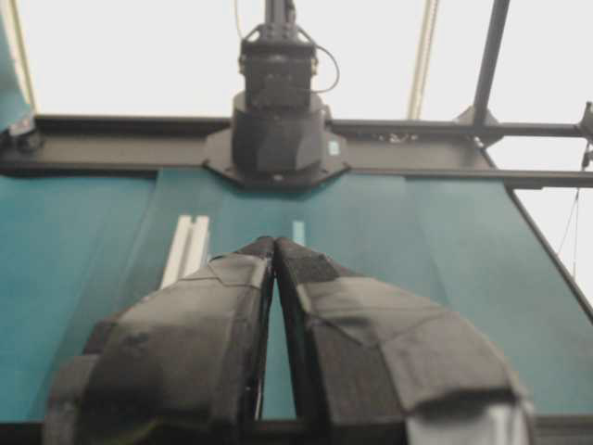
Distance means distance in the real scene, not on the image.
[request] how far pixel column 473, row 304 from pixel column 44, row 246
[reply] about 46.4 centimeters
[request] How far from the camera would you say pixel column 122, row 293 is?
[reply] about 56.9 centimeters
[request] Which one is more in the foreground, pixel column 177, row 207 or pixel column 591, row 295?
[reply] pixel column 591, row 295
